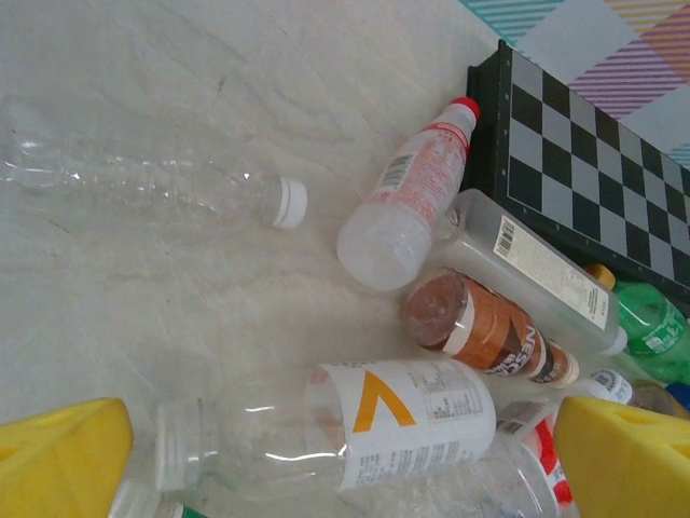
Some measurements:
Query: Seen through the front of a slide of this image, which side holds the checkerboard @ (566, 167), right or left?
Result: right
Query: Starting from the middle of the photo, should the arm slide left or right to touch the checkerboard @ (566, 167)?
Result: right
